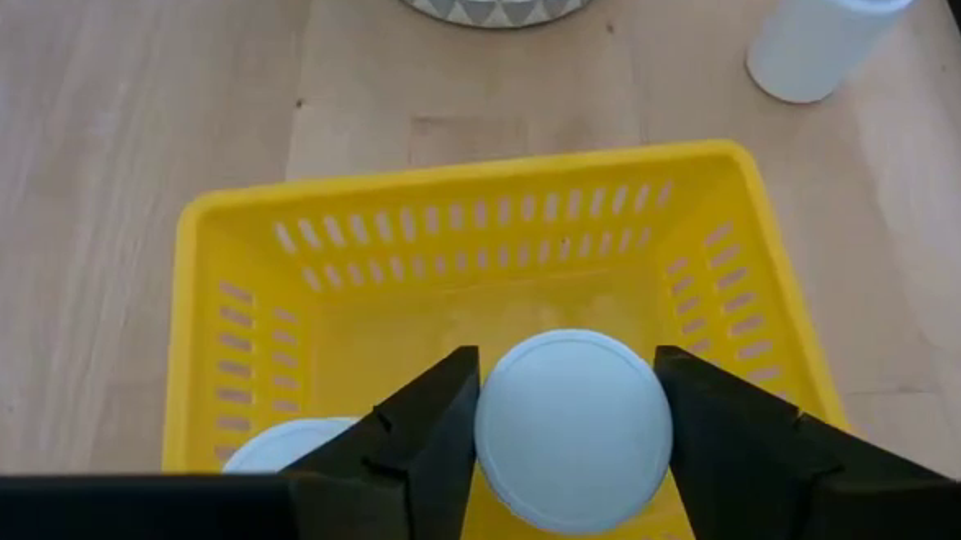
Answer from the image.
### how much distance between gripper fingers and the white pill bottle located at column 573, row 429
0.017 m

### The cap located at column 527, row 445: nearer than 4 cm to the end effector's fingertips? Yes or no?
Yes

